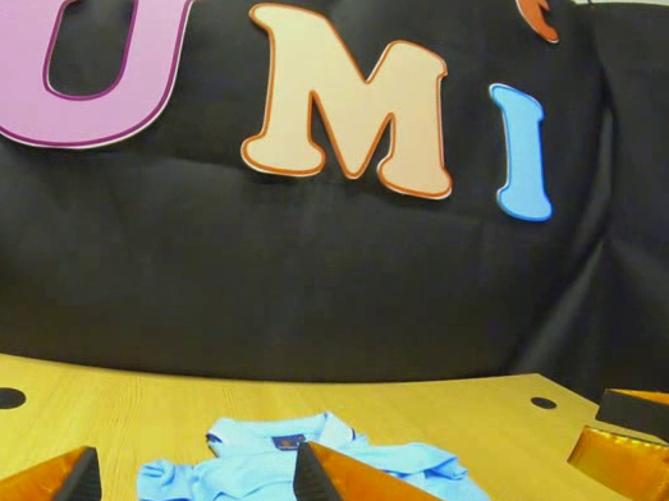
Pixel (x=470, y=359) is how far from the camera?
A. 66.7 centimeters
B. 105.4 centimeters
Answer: A. 66.7 centimeters
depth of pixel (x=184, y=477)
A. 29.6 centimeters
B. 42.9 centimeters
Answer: A. 29.6 centimeters
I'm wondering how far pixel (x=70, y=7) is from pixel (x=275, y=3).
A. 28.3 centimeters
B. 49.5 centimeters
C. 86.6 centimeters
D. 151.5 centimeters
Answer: A. 28.3 centimeters
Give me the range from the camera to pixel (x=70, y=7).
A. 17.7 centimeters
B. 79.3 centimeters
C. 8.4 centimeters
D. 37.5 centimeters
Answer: D. 37.5 centimeters
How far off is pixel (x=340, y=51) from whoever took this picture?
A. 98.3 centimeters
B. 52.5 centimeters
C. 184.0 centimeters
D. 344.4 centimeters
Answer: B. 52.5 centimeters
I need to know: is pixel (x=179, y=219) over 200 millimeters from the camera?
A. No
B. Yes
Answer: B. Yes
